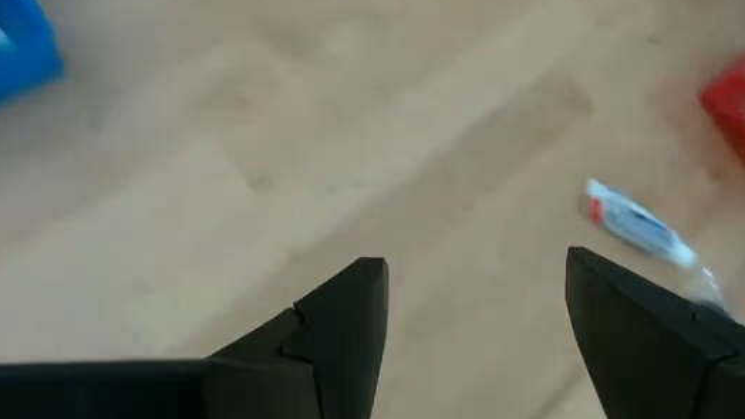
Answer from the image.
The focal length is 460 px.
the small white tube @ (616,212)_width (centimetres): 2.8
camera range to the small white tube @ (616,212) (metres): 0.348
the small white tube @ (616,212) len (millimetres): 103
